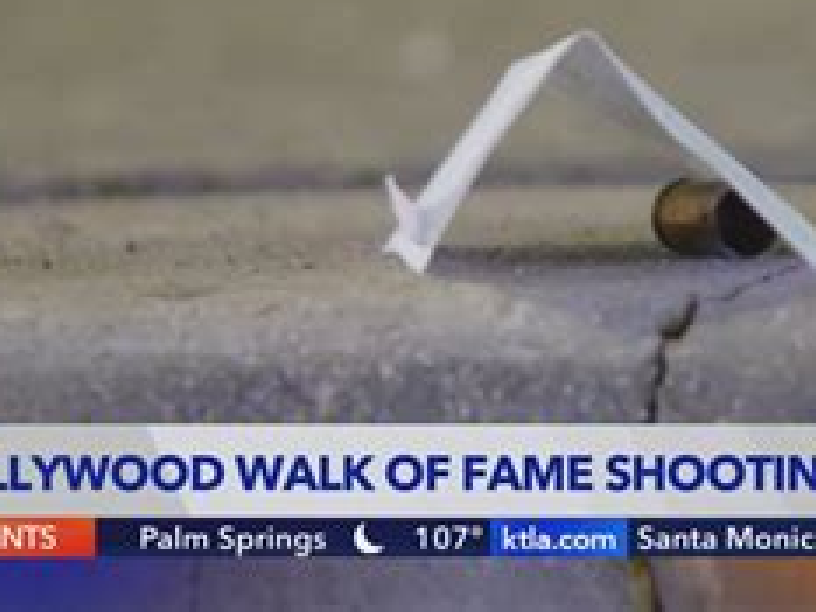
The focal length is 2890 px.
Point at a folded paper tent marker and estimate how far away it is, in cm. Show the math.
Location: (614, 103)
Edges: (390, 176), (814, 229)
Size in pixels = sqrt((814 - 390)^2 + (229 - 176)^2) = 427 px
Real size: about 5.4 cm
Depth = focal length * real size / size in pixels = 2890 * 5.4 / 427 = 36.5 cm
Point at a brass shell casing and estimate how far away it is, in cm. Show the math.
Location: (709, 222)
Edges: (656, 204), (772, 239)
Size in pixels = sqrt((772 - 656)^2 + (239 - 204)^2) = 121 px
Real size: about 1.6 cm
Depth = focal length * real size / size in pixels = 2890 * 1.6 / 121 = 38.2 cm
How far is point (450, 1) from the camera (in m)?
0.52
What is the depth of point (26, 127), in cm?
48.0
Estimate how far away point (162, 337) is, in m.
0.35
